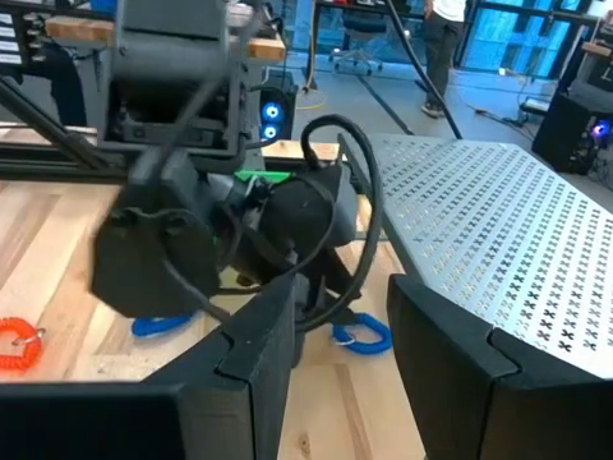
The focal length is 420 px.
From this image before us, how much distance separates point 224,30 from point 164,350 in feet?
0.834

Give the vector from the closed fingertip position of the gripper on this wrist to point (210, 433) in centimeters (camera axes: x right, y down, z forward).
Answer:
(-2.2, 0.3, -6.6)

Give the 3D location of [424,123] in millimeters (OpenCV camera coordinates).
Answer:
(997, -900, 3504)

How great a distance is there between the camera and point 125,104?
9.09 inches

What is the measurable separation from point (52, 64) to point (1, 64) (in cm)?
17.3

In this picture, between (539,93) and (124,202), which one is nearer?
(124,202)

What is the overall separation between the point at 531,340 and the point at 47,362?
0.343 metres

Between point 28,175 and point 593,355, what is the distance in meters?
0.617

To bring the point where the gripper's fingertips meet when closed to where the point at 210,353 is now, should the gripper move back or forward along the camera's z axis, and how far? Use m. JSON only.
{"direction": "back", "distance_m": 0.043}

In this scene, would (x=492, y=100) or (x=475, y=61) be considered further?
(x=475, y=61)

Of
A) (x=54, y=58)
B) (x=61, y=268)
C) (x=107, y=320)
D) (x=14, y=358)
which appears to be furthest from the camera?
(x=54, y=58)

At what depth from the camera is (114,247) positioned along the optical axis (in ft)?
0.615

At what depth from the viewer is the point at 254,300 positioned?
0.293ft

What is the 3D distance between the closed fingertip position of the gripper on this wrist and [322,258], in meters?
0.215

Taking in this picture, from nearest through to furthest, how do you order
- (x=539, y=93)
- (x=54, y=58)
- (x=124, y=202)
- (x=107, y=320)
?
(x=124, y=202) < (x=107, y=320) < (x=54, y=58) < (x=539, y=93)

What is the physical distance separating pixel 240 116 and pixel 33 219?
365 millimetres

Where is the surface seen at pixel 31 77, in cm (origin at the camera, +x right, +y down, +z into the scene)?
(-113.0, -62.7, 170.5)

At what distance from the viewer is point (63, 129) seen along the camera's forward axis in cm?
51.9

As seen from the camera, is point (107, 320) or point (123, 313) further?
point (107, 320)

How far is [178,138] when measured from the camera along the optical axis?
21.8cm

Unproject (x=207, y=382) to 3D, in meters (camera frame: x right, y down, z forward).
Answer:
(-0.013, 0.021, 0.057)

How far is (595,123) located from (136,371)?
11.241 feet

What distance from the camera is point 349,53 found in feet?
14.582

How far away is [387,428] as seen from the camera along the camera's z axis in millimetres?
318

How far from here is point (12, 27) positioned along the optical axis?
1515mm

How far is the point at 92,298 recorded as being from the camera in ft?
1.268

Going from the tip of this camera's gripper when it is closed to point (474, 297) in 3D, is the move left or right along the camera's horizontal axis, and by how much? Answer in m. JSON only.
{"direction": "right", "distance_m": 0.088}
